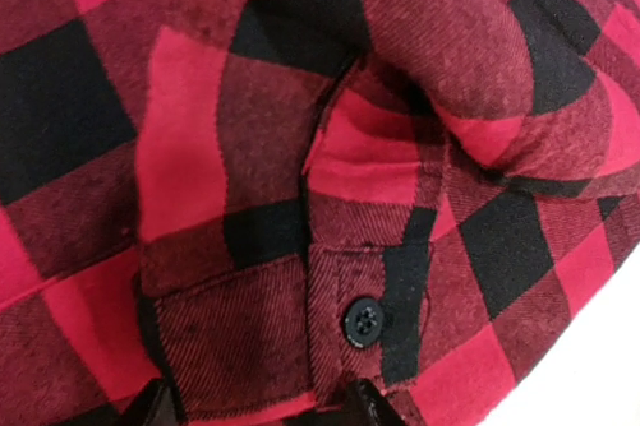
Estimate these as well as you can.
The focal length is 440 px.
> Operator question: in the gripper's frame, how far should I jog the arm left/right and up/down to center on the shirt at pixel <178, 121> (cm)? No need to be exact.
2cm to the left; 6cm up
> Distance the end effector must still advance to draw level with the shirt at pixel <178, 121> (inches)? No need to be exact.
1in
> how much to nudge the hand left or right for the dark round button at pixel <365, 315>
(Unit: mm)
25mm to the right
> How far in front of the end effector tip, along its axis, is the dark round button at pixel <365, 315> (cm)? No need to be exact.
1cm
